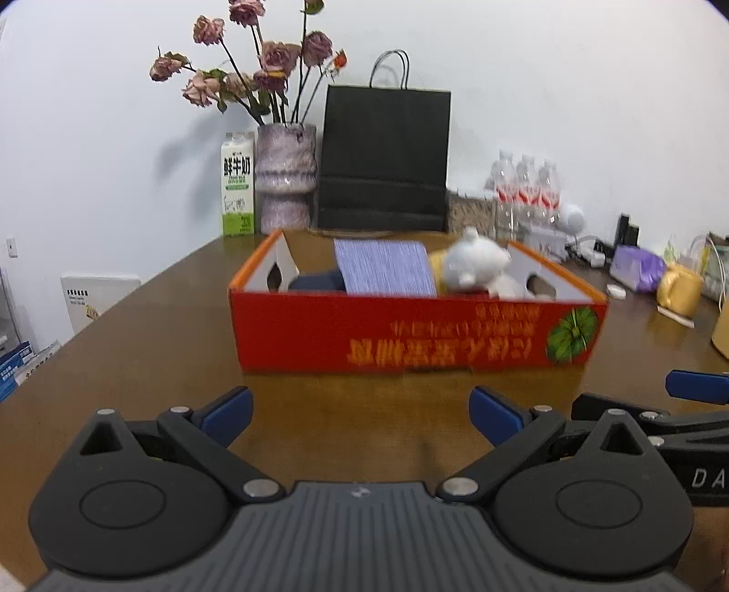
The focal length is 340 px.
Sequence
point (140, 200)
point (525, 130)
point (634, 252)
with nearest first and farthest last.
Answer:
point (634, 252) < point (525, 130) < point (140, 200)

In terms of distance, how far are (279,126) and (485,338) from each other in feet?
1.90

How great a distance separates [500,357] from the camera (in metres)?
0.27

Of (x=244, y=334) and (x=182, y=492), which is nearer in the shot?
(x=182, y=492)

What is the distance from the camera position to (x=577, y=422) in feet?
0.29

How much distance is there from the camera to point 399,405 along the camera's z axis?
0.24 meters

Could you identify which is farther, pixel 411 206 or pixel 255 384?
pixel 411 206

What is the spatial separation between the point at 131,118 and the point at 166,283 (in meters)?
0.66

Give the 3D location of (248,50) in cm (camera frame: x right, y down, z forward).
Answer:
(-28.0, -62.0, 62.7)

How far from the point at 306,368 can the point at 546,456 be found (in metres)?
0.21

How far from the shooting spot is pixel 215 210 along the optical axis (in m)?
0.80

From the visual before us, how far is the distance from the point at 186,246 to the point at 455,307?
82.5 cm

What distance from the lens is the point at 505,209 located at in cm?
67.6

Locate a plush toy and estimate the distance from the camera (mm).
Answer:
[474,267], 299 mm

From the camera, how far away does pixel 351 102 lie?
23.59 inches

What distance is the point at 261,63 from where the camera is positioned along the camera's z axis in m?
0.48

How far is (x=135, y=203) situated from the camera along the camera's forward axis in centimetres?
78.6

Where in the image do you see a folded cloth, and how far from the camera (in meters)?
(383, 273), 0.329 meters

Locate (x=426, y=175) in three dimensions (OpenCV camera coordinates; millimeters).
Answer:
(127, -259, 643)
